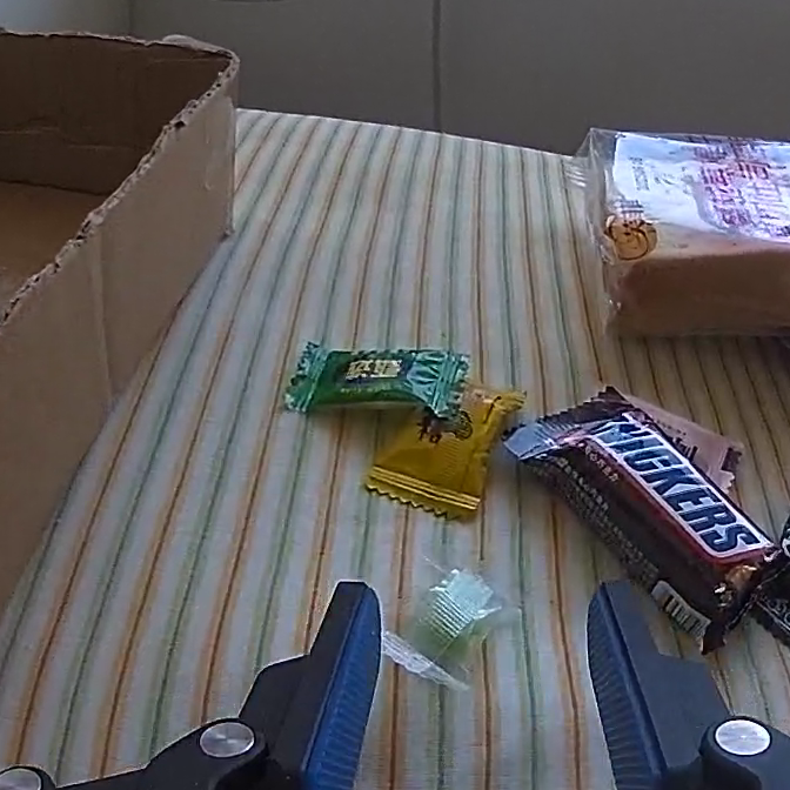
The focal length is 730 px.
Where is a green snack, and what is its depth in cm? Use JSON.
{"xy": [377, 375], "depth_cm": 18.8}
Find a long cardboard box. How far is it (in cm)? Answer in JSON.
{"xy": [12, 195], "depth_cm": 22.1}
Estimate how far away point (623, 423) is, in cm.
18.3
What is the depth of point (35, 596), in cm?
13.3
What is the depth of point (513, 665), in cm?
14.7
